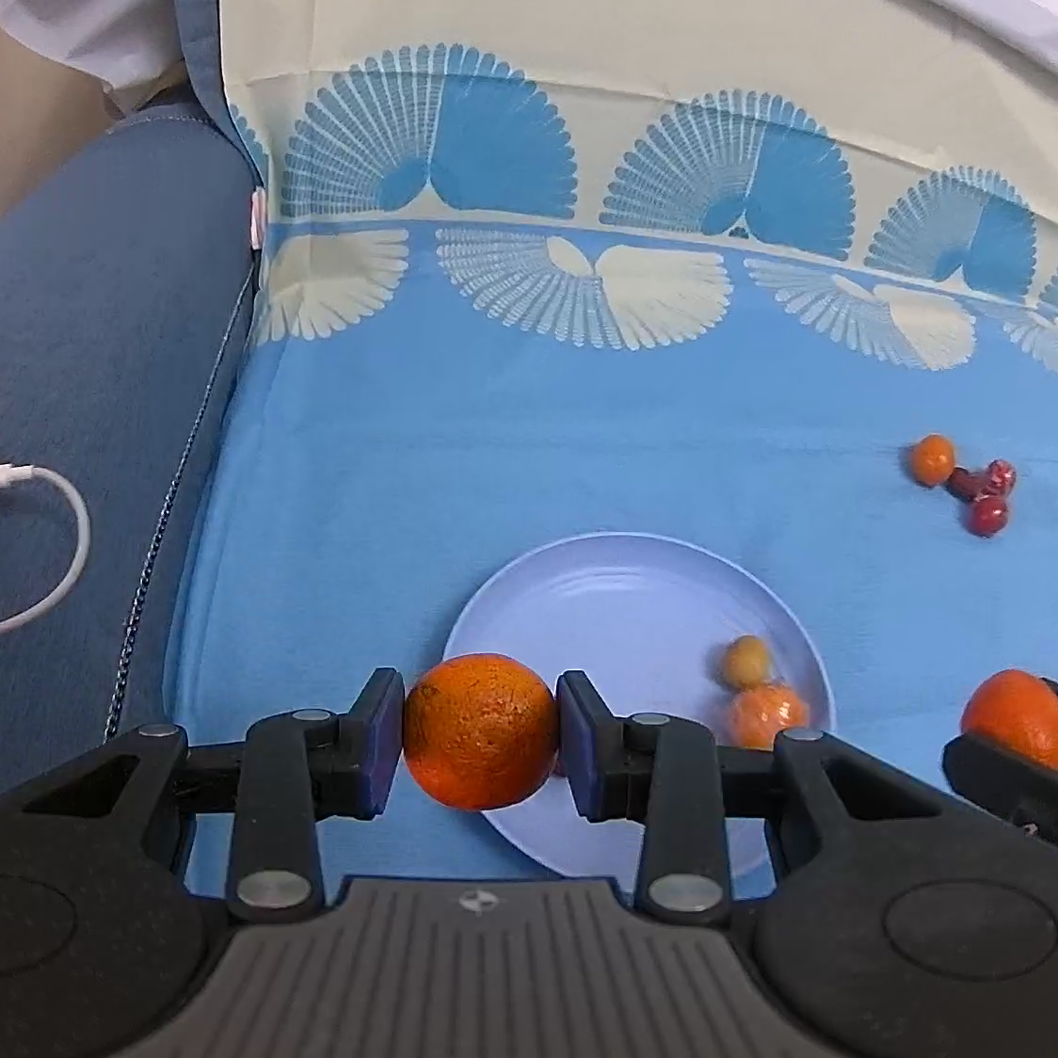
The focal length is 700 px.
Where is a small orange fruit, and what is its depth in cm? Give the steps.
Location: (481, 717)
Edges: (480, 653), (480, 809)
Size in pixels = 809 - 653 = 156 px
Real size ≈ 3.2 cm
Distance = focal length * real size / size in pixels = 700 * 3.2 / 156 = 14.4 cm
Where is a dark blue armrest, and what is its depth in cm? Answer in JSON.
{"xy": [93, 327], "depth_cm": 33.0}
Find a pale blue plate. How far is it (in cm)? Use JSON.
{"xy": [643, 611], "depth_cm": 37.6}
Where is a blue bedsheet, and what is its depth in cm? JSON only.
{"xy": [397, 454], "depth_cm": 46.4}
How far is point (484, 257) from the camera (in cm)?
61.0
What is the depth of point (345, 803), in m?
0.096
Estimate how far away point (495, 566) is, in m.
0.405
